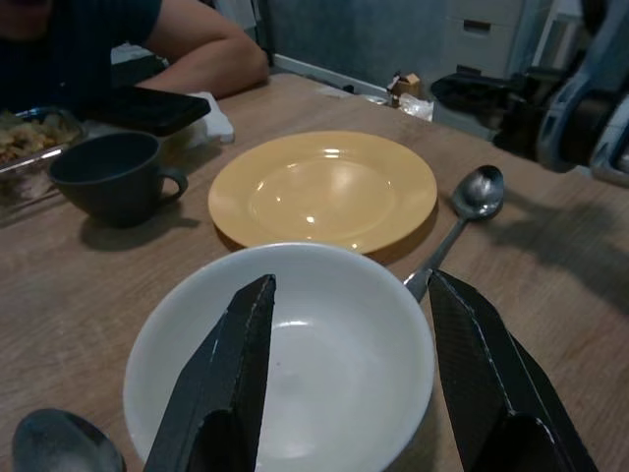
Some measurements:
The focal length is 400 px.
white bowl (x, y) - [286, 365]
